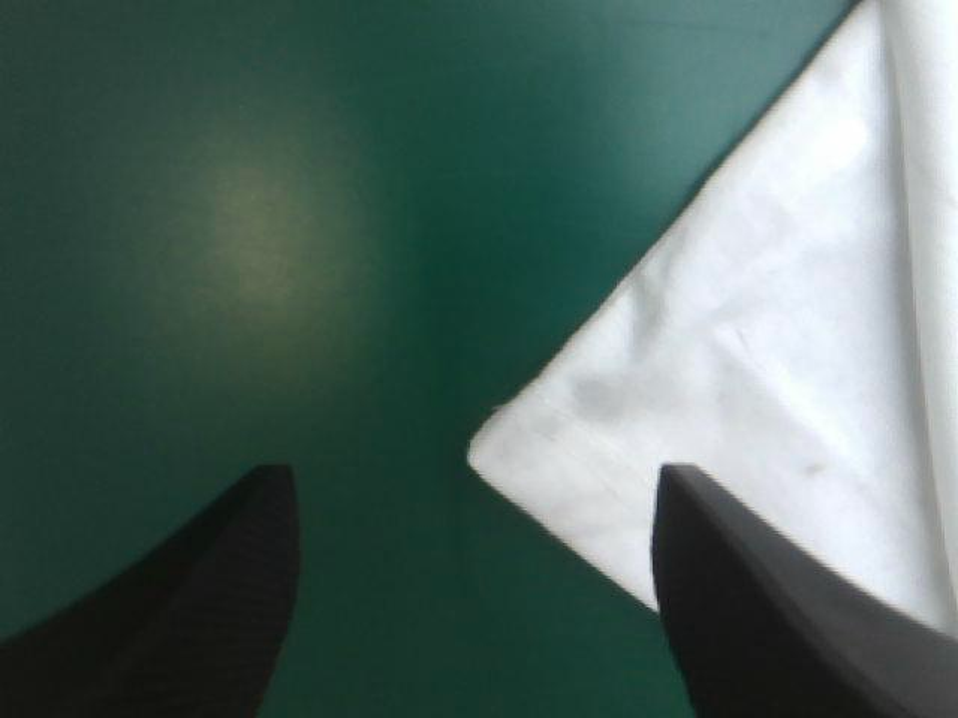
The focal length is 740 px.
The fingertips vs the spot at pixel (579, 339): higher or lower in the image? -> lower
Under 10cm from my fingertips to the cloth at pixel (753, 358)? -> yep
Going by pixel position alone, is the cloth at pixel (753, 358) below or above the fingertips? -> above
